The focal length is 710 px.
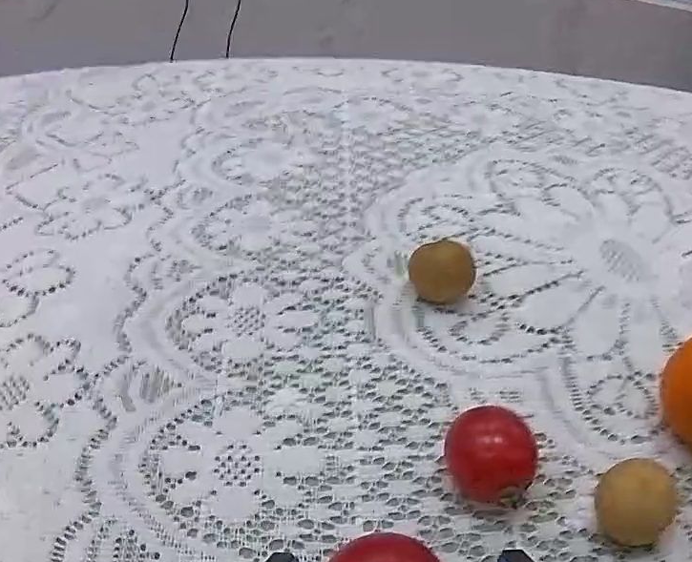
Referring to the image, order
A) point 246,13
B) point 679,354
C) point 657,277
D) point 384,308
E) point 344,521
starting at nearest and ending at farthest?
1. point 344,521
2. point 679,354
3. point 384,308
4. point 657,277
5. point 246,13

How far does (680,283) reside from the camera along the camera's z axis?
0.315 m

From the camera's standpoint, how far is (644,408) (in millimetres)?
245

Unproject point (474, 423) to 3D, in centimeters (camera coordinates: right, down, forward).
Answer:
(3.9, 4.2, 20.8)

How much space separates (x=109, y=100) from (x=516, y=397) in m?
0.385

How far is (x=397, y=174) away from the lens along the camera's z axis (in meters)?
0.393

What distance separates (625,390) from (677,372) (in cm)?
3.3

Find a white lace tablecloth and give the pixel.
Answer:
(90,297)

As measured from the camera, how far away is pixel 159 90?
509 mm

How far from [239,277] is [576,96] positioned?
0.340 m

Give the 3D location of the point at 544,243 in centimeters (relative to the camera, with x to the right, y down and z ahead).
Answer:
(9.5, -2.0, 33.6)

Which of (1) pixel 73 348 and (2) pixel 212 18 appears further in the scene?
(2) pixel 212 18

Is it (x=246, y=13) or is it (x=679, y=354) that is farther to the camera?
(x=246, y=13)

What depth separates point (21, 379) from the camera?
0.254 m

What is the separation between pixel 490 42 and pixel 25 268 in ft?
4.710

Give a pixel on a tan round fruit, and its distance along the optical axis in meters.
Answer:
(634,502), 0.187 meters

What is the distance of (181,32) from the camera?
1528 mm

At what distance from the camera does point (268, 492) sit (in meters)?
0.213

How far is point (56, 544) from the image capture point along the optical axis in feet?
0.639

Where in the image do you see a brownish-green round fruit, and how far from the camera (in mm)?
(443, 273), 285 mm
